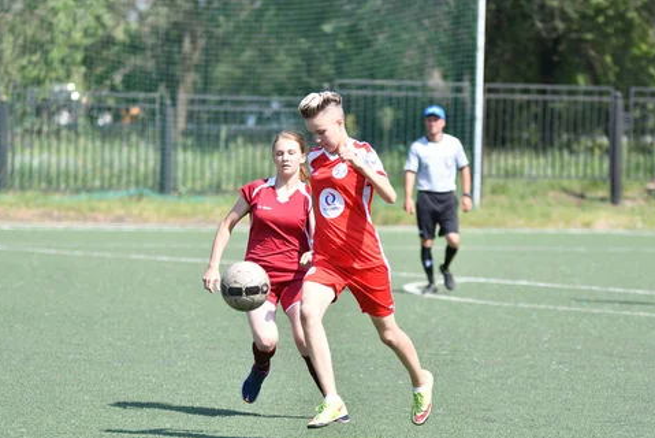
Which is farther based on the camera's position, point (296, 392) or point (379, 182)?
point (296, 392)

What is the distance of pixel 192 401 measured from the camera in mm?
16649

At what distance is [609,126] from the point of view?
186ft

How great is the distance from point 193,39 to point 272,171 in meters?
5.68

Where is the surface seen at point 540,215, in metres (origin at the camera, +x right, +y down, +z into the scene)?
(3.85, -0.06, 51.11)

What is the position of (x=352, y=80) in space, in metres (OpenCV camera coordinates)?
(0.49, -2.77, 56.39)

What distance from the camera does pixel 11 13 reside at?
52.6m

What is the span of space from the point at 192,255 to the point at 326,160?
74.6 feet

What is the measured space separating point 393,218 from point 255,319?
33.5m

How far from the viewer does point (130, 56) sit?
2310 inches

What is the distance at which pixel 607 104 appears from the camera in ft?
235

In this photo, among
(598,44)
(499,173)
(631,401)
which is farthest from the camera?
(598,44)

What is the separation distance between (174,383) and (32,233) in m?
25.5

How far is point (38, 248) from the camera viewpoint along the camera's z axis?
37886 mm

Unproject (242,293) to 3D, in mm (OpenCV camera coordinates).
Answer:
(-448, 394, 14950)

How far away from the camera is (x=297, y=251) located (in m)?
15.9

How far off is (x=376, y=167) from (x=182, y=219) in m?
34.6

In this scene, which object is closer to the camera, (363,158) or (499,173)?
(363,158)

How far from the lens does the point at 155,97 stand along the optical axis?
55.9m

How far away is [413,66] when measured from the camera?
5708 cm

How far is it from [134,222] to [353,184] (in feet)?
110

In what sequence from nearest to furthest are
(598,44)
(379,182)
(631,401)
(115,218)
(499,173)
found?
(379,182), (631,401), (115,218), (499,173), (598,44)

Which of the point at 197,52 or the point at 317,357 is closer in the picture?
the point at 317,357
